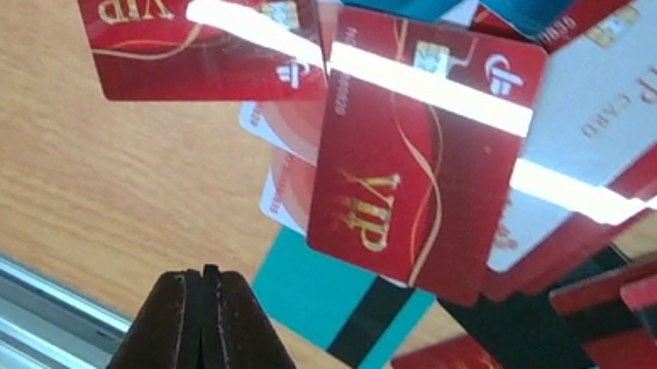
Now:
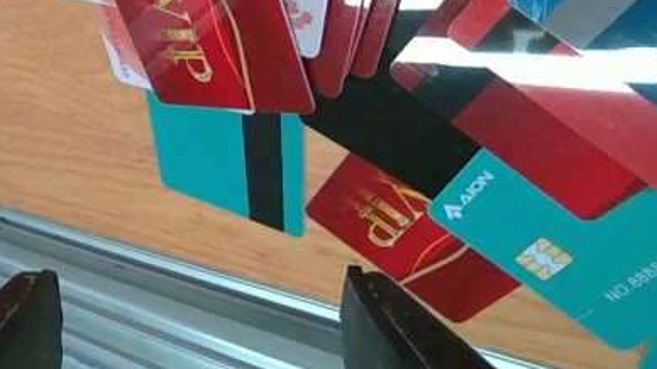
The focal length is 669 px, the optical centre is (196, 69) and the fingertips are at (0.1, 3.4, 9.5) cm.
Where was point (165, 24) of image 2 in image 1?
[360, 197]
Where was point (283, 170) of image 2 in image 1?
[389, 326]
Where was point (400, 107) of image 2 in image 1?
[541, 321]
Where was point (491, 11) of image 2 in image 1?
out of view
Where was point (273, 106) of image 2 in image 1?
[432, 289]
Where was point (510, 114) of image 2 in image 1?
[636, 355]
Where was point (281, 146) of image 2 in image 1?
[400, 310]
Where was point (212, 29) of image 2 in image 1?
[411, 218]
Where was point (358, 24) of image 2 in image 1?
[551, 262]
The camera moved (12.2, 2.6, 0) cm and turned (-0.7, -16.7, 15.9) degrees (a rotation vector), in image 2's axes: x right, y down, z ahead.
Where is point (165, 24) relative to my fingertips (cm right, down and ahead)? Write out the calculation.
Match in image 1: (360, 197)
Lens distortion: small
Without the rotation = (360, 197) rotated by (0.7, 16.7, -15.9) degrees = (620, 119)
Disparity in x = 620 - 165 = 455 px
Pixels from centre = 620 - 196 = 424 px
Depth = (focal length * move right - pixels from centre * move ahead) / disparity = (669 * 12.2 - 424 * 0) / 455 = (8161.8 - 0) / 455 = 8161.8 / 455 = 17.9 cm
Right of the camera = (x - centre x) * depth / focal length = (165 - 196) * 17.9 / 669 = -0.8 cm
Down from the camera = (y - centre y) * depth / focal length = (24 - 69) * 17.9 / 669 = -1.2 cm
Offset = (right, down, depth) - fingertips = (-0.8, -1.2, 17.9) - (0.1, 3.4, 9.5) = (-0.9, -4.6, 8.4) cm
Would the fingertips close on that exact spot? no
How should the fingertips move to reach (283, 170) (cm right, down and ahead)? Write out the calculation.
Match in image 1: (389, 326)
Lens distortion: small
Without the rotation = (389, 326) rotated by (0.7, 16.7, -15.9) degrees = (700, 255)
Disparity in x = 700 - 283 = 417 px
Pixels from centre = 700 - 196 = 504 px
Depth = (focal length * move right - pixels from centre * move ahead) / disparity = (669 * 12.2 - 504 * 0) / 417 = (8161.8 - 0) / 417 = 8161.8 / 417 = 19.6 cm
Right of the camera = (x - centre x) * depth / focal length = (283 - 196) * 19.6 / 669 = 2.5 cm
Down from the camera = (y - centre y) * depth / focal length = (170 - 69) * 19.6 / 669 = 3.0 cm
Offset = (right, down, depth) - fingertips = (2.5, 3.0, 19.6) - (0.1, 3.4, 9.5) = (2.4, -0.4, 10.1) cm
Would the fingertips close on that exact spot? no
